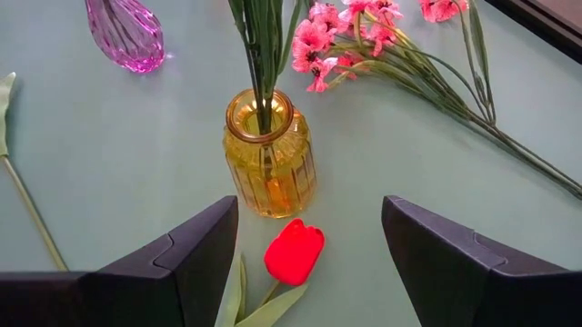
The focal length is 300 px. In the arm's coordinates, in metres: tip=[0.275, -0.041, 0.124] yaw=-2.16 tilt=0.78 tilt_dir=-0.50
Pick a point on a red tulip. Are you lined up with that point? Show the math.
Red tulip: pixel (293, 252)
Spot straight below the gripper: (317, 251)
Error right in the image ~ -0.018 m
Error up in the image ~ 0.000 m
Image right, in the arm's axes = (cos(yaw), sin(yaw)) = (cos(-2.16), sin(-2.16)) = (-0.556, -0.831)
Image up, in the arm's axes = (-sin(yaw), cos(yaw)) = (0.831, -0.556)
Move = error right * image right + error up * image up = -0.018 * (-0.556, -0.831) + 0.000 * (0.831, -0.556) = (0.010, 0.015) m
New position = tip + move = (0.275, -0.041) + (0.010, 0.015) = (0.285, -0.026) m
Distance to move = sqrt(0.010**2 + 0.015**2) = 0.018 m
Lined up (within 0.02 m)? 0.018 < 0.02, so yes
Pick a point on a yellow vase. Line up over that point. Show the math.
Yellow vase: pixel (270, 163)
Spot straight below the gripper: (317, 251)
Error right in the image ~ -0.026 m
Error up in the image ~ 0.043 m
Image right, in the arm's axes = (cos(yaw), sin(yaw)) = (cos(-2.16), sin(-2.16)) = (-0.556, -0.831)
Image up, in the arm's axes = (-sin(yaw), cos(yaw)) = (0.831, -0.556)
Move = error right * image right + error up * image up = -0.026 * (-0.556, -0.831) + 0.043 * (0.831, -0.556) = (0.050, -0.002) m
New position = tip + move = (0.275, -0.041) + (0.050, -0.002) = (0.325, -0.043) m
Distance to move = sqrt(0.050**2 + (-0.002)**2) = 0.050 m
Lined up before moving (within 0.02 m)? 0.050 >= 0.02, so no
